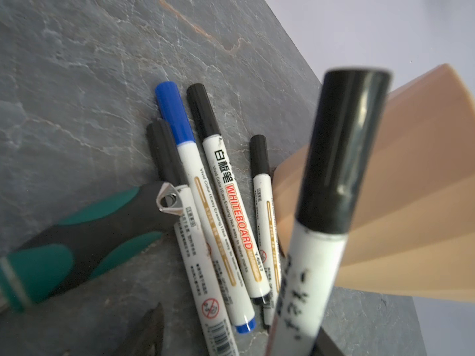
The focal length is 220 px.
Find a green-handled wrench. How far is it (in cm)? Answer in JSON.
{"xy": [77, 250], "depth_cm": 7.3}
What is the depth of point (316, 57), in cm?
40.5
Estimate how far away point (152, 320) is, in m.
0.081
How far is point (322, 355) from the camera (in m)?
0.066
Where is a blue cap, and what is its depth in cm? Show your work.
Location: (168, 94)
Opposite edges: (163, 82), (183, 142)
Span in the image = sqrt((183 - 163)**2 + (142 - 82)**2) = 63 px
Actual span ~ 3.4 cm
Distance = focal length * actual span / span in the image = 220 * 3.4 / 63 = 11.9 cm
